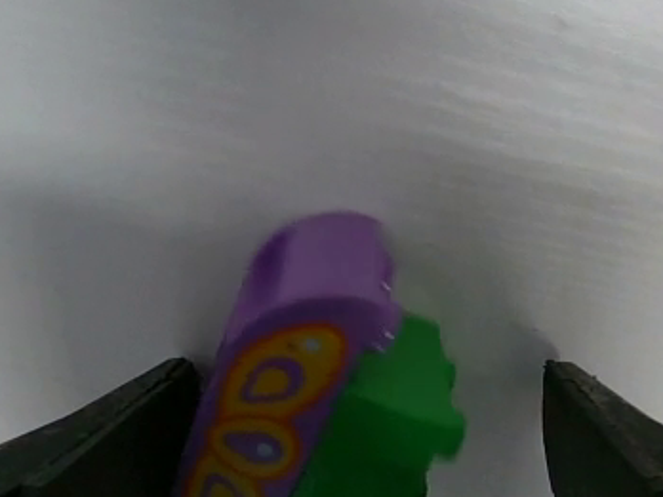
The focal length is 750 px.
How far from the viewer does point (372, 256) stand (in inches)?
4.83

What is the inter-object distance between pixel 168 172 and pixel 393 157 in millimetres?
39

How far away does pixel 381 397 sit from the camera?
4.62 inches

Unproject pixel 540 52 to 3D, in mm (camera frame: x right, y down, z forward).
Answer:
(34, -32, 121)

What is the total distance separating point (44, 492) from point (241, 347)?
0.114ft

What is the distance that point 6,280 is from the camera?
0.475ft

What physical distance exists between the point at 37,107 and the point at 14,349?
0.164ft

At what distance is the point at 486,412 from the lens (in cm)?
15.2

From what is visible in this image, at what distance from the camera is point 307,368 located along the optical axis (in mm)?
112

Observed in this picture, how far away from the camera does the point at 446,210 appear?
0.439ft

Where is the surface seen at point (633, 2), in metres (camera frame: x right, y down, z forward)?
(0.048, -0.039, 0.117)

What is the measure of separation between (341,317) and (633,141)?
0.061m

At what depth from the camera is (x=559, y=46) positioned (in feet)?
0.396

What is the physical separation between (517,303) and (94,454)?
8.0 centimetres

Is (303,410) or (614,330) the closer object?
(303,410)

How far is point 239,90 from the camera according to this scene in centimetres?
12.7

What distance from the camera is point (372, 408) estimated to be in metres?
0.116

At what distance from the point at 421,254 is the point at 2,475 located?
7.8cm

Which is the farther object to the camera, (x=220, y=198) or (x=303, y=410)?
(x=220, y=198)

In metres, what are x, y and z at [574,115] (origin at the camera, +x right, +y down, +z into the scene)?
(0.041, -0.023, 0.125)

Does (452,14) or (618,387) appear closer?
(452,14)
